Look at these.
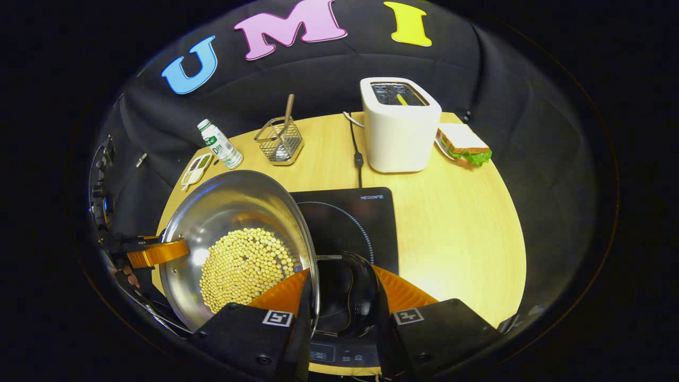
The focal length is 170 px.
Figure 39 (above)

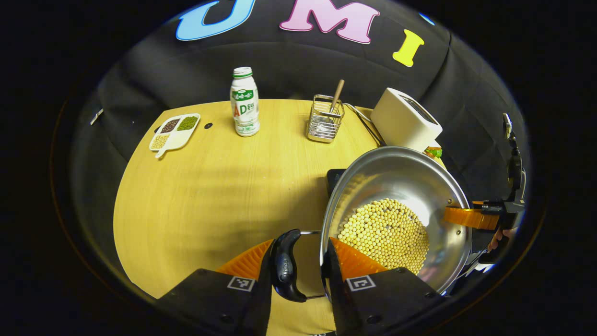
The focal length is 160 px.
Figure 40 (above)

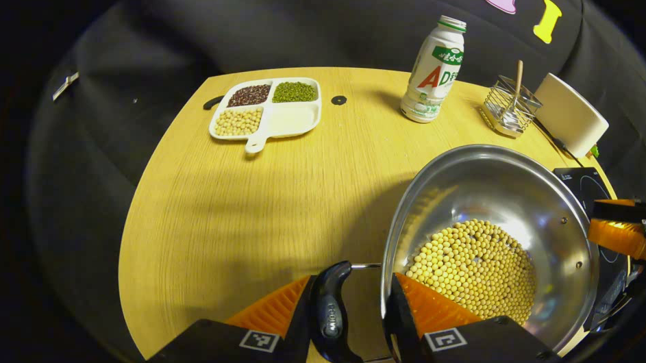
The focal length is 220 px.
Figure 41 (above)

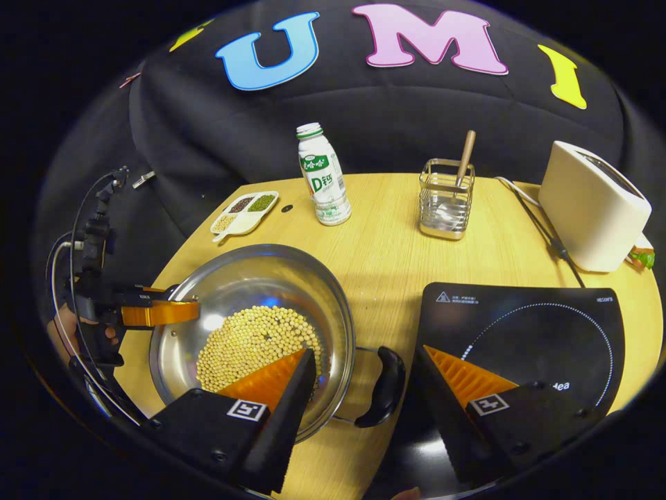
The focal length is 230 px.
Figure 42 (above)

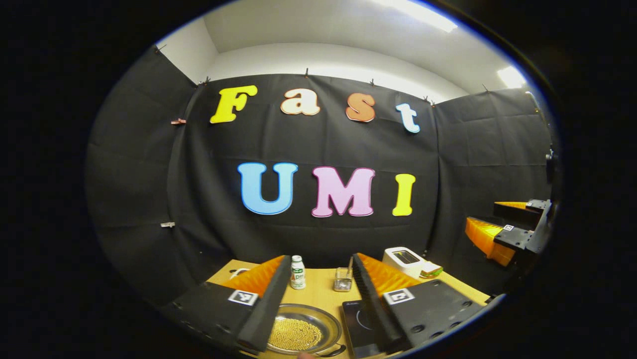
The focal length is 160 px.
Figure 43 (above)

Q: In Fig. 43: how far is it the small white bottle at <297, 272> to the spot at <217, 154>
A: 34.3 inches
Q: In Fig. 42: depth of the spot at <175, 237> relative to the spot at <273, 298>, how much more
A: 23.3 inches
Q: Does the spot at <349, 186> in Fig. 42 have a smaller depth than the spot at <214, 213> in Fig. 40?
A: No
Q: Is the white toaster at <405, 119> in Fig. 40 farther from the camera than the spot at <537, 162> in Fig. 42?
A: No
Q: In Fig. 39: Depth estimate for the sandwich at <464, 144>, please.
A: 10.7 inches
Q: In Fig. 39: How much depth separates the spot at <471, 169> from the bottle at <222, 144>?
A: 3.4 inches
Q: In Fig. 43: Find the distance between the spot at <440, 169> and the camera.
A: 37.2 inches
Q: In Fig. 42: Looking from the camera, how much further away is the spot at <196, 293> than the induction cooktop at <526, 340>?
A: 5.1 inches
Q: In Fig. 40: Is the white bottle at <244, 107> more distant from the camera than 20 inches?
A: No
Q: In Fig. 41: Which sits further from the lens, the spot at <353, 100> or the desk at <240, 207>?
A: The spot at <353, 100>
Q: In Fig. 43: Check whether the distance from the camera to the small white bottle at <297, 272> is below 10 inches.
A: No
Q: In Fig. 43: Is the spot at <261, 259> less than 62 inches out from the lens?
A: Yes
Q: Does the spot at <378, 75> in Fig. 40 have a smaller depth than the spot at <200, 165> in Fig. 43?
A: Yes
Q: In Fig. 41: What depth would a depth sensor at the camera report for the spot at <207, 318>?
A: 5.7 inches
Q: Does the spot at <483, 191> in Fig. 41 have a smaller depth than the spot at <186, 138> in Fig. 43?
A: Yes
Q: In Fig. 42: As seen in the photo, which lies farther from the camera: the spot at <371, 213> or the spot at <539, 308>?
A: The spot at <371, 213>
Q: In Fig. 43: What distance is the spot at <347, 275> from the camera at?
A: 23.7 inches
